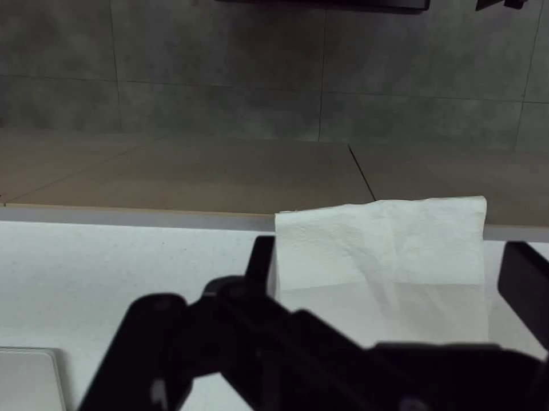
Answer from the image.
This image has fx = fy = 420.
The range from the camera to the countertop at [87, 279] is 475 millimetres.
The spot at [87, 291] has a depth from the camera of 479 millimetres.
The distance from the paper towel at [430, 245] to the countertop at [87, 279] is 368 millimetres.
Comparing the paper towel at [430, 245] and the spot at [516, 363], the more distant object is the paper towel at [430, 245].
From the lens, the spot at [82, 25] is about 1235 millimetres away.
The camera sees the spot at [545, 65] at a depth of 1168 millimetres.
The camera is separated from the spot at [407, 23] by 1164 millimetres.
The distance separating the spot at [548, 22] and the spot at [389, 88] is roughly 478 millimetres.
